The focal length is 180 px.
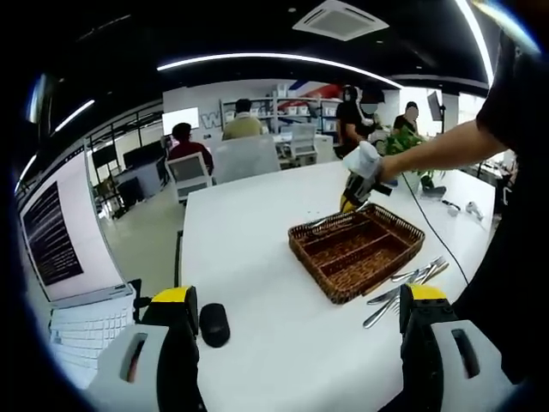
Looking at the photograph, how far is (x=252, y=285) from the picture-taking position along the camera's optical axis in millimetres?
394

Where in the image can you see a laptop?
[81, 322]

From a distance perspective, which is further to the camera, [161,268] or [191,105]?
[191,105]

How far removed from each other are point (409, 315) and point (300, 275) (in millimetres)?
364

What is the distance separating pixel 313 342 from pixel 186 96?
19.960 feet

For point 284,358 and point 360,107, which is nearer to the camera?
point 284,358

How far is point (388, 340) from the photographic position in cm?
24.0

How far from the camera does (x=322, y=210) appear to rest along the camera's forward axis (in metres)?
0.689

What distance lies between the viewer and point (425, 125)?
3763mm

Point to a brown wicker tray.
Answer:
(356, 250)

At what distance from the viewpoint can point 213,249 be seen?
1.679ft

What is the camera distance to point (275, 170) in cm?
124.7

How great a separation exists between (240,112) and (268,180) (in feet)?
5.395

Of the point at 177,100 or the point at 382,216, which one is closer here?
the point at 382,216

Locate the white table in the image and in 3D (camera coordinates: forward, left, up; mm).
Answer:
[258, 232], at (586, 105, -68)

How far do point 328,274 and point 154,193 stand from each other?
4.548 meters

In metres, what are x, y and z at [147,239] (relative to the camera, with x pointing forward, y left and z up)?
(1.943, 2.014, -0.401)

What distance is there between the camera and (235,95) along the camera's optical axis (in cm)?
445.7

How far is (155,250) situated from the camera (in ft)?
5.788

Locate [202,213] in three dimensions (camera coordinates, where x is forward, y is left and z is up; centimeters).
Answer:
(72.6, 38.4, -0.8)

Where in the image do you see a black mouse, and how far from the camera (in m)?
[214, 324], 0.277 m
